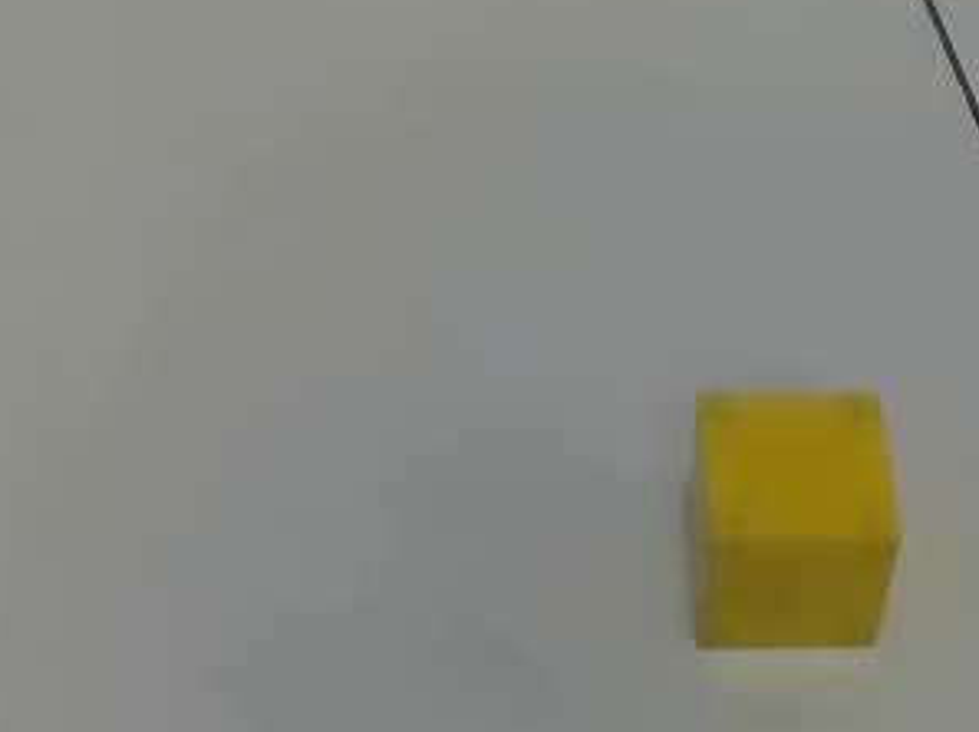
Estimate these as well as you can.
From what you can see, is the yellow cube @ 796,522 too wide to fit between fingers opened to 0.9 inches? Yes
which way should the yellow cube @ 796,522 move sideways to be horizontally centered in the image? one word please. Left
